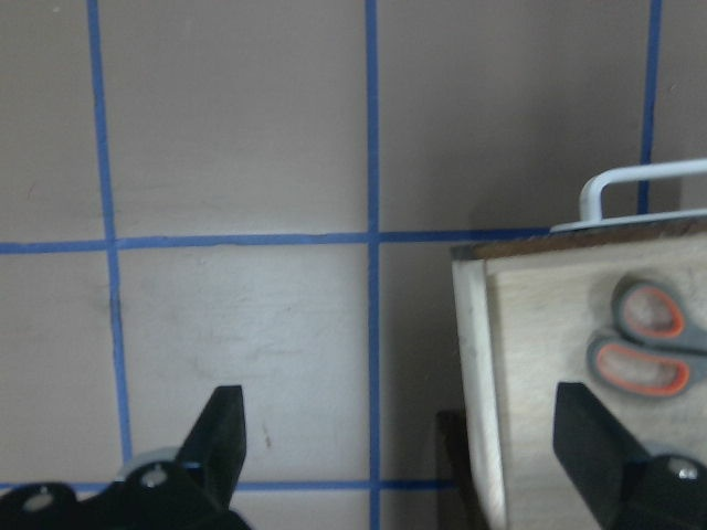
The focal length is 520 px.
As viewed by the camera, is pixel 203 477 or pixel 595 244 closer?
pixel 203 477

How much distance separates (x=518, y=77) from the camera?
1.466ft

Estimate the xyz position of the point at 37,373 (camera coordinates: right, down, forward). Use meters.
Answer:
(-0.311, 0.105, 0.492)

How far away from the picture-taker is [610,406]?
357 millimetres

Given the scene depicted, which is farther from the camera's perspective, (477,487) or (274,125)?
(274,125)

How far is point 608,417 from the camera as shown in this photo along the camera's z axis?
120mm

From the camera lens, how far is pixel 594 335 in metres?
0.356

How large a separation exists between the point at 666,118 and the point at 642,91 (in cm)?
3.3

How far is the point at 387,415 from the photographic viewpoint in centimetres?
49.1

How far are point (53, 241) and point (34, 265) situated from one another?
30 mm

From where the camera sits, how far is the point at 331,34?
1.459 ft

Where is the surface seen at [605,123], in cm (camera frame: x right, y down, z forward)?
(21.3, -12.3, 45.1)

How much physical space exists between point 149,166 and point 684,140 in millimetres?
474

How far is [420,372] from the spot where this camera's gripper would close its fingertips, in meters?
0.335

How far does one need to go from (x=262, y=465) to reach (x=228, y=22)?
40.8 cm

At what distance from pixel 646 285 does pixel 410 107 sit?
23.7 centimetres

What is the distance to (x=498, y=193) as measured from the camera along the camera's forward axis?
461mm

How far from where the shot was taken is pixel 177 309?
0.481 meters

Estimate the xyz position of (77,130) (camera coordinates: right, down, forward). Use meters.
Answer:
(-0.254, -0.119, 0.460)

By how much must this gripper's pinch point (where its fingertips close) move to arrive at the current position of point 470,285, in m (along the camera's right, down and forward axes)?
(0.053, -0.026, 0.151)

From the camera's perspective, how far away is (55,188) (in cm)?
46.8

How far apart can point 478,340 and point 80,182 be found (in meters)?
0.380

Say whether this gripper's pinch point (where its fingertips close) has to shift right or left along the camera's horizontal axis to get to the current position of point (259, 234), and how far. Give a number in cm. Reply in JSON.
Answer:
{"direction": "left", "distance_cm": 10.6}

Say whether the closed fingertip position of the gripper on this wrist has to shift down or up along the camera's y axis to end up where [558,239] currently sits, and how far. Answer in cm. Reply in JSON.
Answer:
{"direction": "up", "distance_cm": 5.2}

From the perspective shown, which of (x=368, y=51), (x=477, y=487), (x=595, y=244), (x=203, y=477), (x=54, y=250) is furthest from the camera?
(x=54, y=250)

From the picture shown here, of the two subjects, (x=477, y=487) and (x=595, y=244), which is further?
(x=477, y=487)

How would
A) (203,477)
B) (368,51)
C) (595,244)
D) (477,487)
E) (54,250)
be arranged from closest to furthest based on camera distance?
(203,477) → (595,244) → (477,487) → (368,51) → (54,250)
